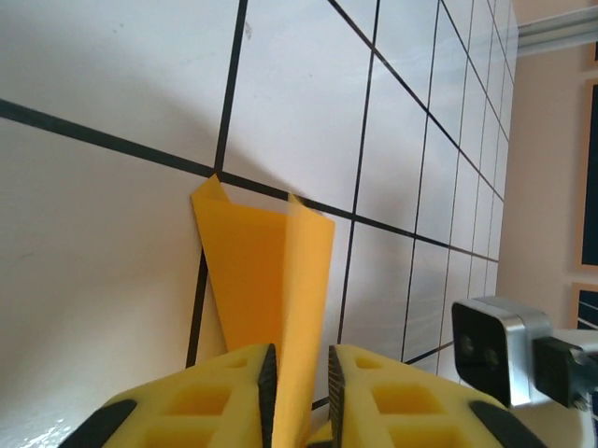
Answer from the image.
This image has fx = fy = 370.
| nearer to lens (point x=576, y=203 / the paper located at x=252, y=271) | the paper located at x=252, y=271 |
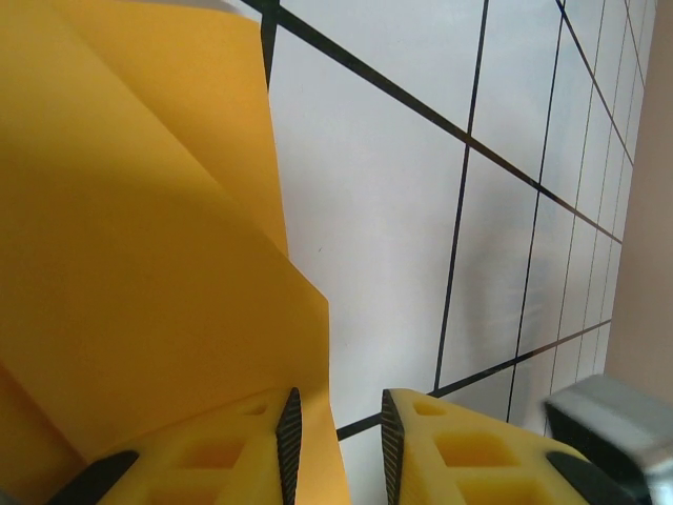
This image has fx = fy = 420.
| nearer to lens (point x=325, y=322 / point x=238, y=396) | point x=238, y=396 |
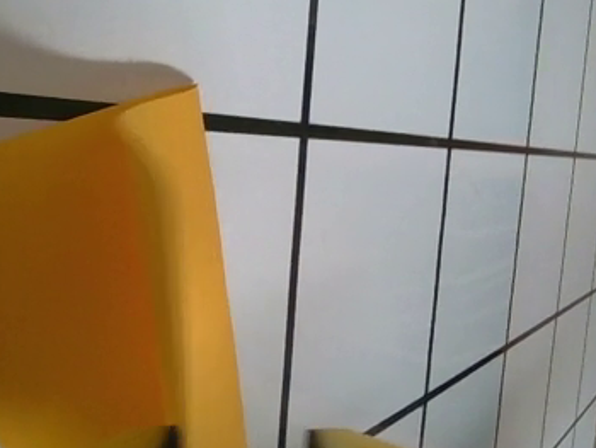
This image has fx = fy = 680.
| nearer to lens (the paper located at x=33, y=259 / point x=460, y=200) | the paper located at x=33, y=259 |
